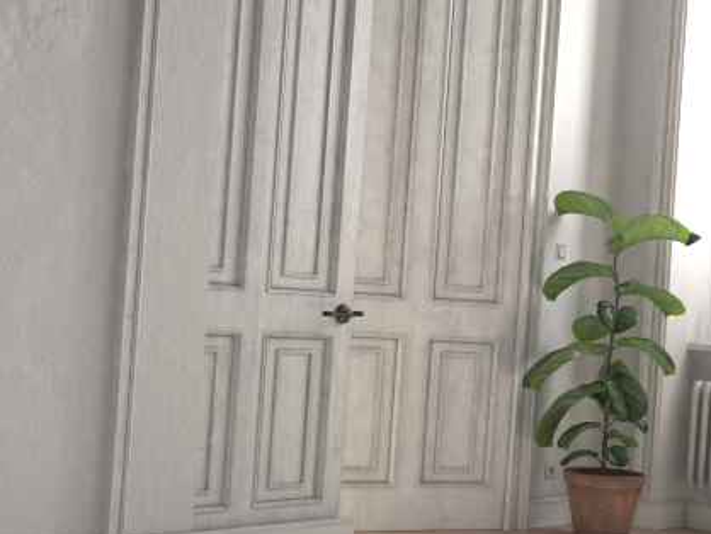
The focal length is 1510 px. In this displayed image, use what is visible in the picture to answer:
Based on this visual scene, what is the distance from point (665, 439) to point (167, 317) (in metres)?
2.89

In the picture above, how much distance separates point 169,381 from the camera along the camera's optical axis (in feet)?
18.7

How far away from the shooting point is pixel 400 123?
22.7ft

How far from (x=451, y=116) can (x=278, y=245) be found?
4.36 ft

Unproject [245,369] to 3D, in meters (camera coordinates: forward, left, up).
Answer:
(5.99, 0.42, -0.40)

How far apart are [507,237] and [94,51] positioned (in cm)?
240

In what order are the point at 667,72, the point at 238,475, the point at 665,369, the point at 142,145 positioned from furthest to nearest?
the point at 667,72, the point at 665,369, the point at 238,475, the point at 142,145

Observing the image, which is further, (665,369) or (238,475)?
(665,369)

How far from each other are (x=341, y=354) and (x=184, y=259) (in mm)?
922

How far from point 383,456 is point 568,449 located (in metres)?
1.07

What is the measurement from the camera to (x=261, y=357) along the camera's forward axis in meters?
6.04

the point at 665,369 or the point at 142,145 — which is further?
the point at 665,369

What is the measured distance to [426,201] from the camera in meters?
6.96

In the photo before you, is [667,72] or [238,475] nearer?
[238,475]

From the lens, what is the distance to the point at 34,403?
17.5ft

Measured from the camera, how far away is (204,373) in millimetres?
5877

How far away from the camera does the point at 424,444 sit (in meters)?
6.99

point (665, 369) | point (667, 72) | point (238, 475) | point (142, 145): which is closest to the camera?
point (142, 145)

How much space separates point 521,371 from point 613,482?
703 millimetres

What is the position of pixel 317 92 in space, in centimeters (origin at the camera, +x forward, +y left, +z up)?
(623, 15, 71)

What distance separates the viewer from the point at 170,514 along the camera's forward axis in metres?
5.74

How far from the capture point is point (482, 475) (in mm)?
7098

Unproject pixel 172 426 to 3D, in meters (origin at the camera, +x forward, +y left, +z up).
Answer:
(5.73, 0.67, -0.59)
